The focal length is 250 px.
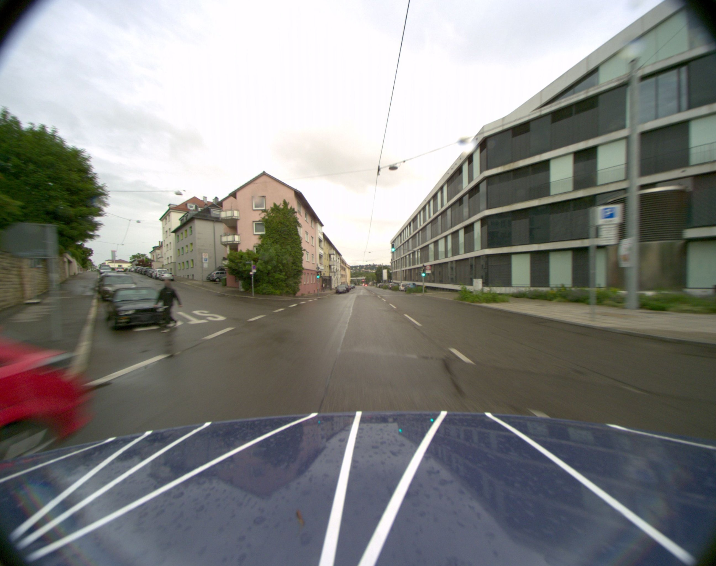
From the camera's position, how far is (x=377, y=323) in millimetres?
9754

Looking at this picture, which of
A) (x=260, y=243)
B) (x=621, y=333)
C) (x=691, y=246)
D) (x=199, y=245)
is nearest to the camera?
(x=621, y=333)

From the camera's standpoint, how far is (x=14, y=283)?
13387 mm

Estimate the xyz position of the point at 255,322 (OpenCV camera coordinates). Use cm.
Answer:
(-440, 153, 1060)

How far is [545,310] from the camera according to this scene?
38.7 ft

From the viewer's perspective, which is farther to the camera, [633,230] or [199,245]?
[199,245]

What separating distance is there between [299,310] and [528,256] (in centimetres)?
1947

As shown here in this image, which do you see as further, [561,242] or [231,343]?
[561,242]

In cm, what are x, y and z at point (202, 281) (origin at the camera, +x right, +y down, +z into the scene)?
(-2399, -63, 3838)

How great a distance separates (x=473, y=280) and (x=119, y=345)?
2752 cm

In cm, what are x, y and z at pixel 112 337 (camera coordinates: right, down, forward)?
(-787, 165, 801)

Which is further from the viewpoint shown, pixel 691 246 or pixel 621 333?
pixel 691 246

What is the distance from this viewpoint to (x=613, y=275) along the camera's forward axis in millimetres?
12916

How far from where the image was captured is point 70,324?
9.28 m

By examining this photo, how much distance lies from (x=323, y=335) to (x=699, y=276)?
75.8 feet

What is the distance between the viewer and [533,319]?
33.1 feet

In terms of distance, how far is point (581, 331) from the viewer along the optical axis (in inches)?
311

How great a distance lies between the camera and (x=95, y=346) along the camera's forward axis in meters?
7.02

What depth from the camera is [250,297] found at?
23513mm

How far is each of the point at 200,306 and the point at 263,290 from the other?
401 inches

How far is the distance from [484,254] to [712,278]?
12963 millimetres

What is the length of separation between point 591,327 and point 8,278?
82.2ft

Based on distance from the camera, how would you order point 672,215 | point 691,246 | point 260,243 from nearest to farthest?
1. point 672,215
2. point 691,246
3. point 260,243
